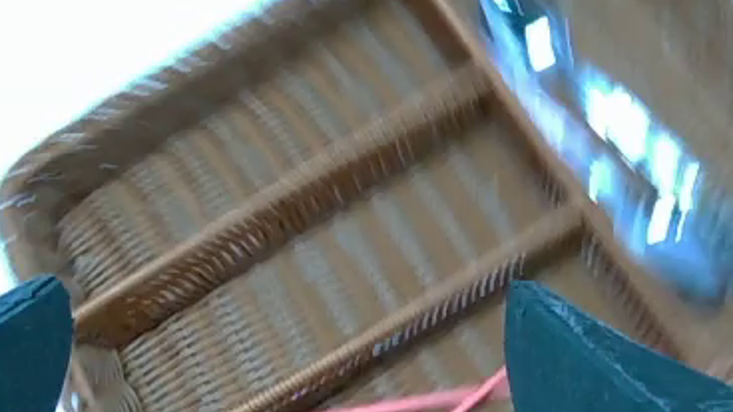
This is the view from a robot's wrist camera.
Q: Please estimate the fingertips' distance from the wicker cutlery tray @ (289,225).
A: Approx. 29.1 centimeters.
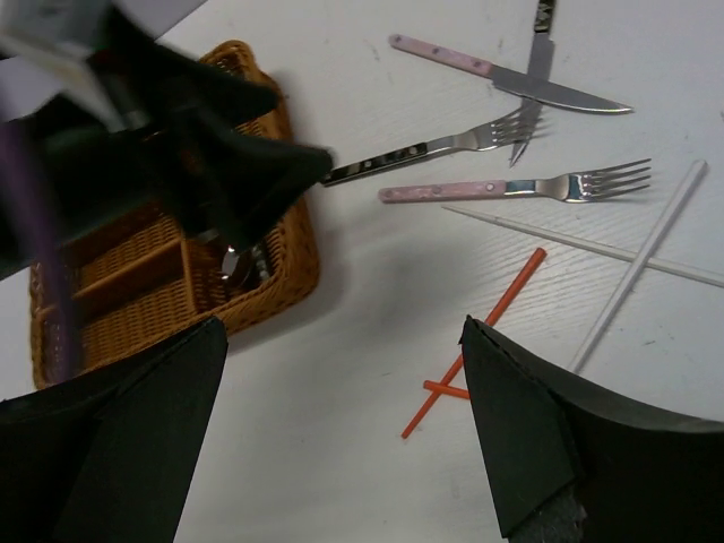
Q: Please estimate the fingertips' distance from the red chopstick @ (536,259).
A: Approx. 23.8 centimeters.
